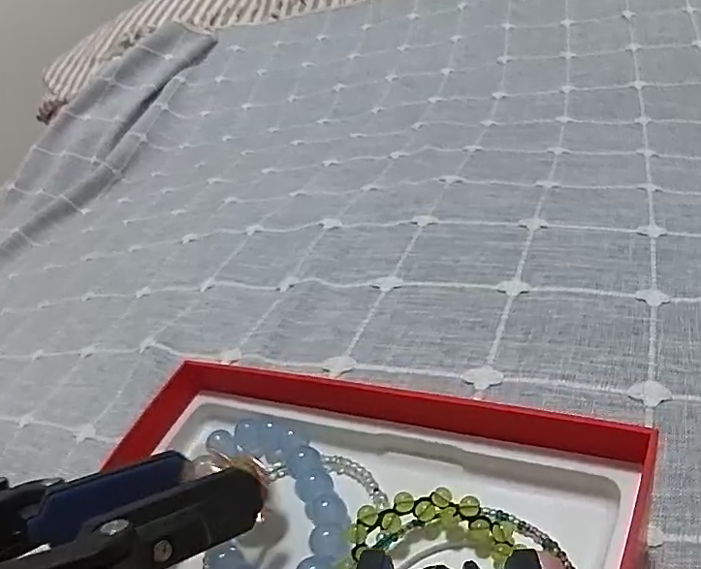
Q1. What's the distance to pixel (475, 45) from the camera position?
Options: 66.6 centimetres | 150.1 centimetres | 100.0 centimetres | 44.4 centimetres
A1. 66.6 centimetres

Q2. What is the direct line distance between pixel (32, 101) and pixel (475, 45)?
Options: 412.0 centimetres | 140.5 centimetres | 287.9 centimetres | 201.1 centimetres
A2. 140.5 centimetres

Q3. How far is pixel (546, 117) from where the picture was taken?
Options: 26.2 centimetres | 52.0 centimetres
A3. 52.0 centimetres

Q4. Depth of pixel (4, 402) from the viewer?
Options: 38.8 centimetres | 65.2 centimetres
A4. 38.8 centimetres

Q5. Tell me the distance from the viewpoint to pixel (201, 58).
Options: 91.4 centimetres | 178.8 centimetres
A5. 91.4 centimetres

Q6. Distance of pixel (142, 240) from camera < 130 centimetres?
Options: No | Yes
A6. Yes

